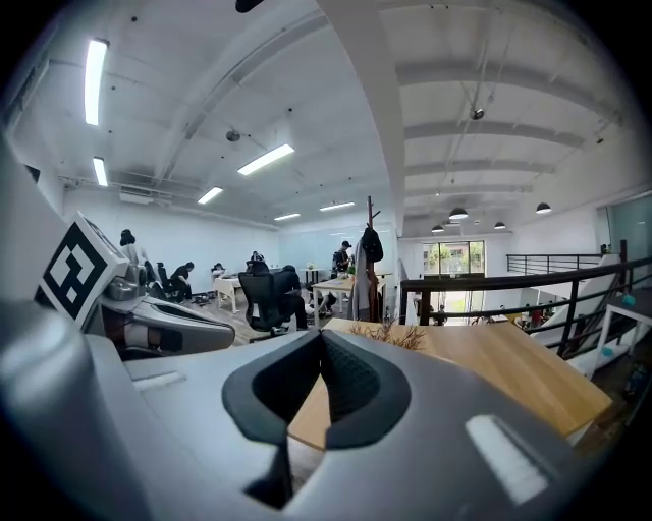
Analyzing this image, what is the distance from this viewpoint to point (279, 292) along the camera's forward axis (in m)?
1.893

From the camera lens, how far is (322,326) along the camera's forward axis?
8.165ft

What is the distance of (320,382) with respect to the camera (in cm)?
46.0

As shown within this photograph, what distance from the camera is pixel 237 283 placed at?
11.209 feet

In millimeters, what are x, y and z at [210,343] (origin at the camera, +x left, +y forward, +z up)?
(123, 133, -95)

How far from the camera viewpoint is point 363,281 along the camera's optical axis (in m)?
1.309

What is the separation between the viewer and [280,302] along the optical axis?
74.65 inches

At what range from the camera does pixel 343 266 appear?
375.2cm

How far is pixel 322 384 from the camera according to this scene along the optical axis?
0.451 m

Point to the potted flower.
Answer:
[397, 335]
